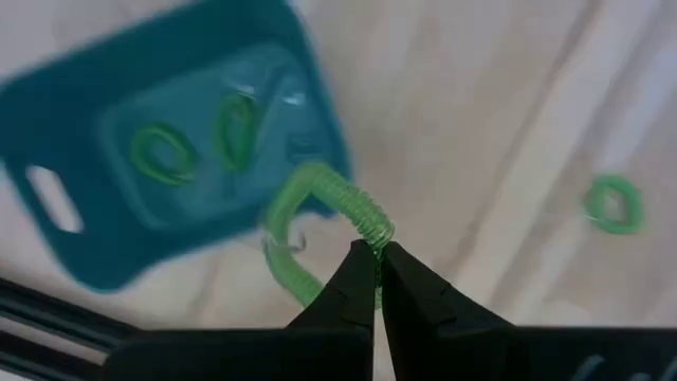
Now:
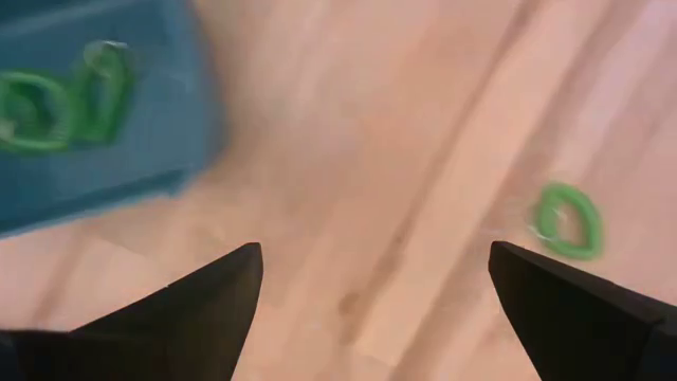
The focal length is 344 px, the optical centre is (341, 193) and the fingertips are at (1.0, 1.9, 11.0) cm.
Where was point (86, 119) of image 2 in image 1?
[225, 154]
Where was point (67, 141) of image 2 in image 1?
[213, 173]
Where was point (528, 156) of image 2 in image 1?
[577, 157]
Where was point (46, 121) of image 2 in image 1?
[193, 158]
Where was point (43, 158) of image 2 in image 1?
[191, 186]
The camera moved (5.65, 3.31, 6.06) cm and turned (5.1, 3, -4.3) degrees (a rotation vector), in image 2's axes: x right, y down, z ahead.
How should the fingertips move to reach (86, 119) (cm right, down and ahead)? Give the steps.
Match in image 1: (225, 154)
Lens distortion: small
Without the rotation = (225, 154) rotated by (-5.1, -3, 4.3) degrees = (208, 175)
Disparity in x = 208 - 86 = 122 px
Pixels from centre = 208 - 341 = -133 px
Depth = (focal length * move right - pixels from centre * move ahead) / disparity = (344 * 5.65 - (-133) * 6.06) / 122 = (1943.6 - (-805.98)) / 122 = 2749.58 / 122 = 22.5 cm
Right of the camera: about -16.9 cm
Down from the camera: about -5.0 cm
Offset = (right, down, depth) - fingertips = (-16.9, -5.0, 22.5) - (1.0, 1.9, 11.0) = (-17.9, -6.9, 11.5) cm
Between the fingers? no
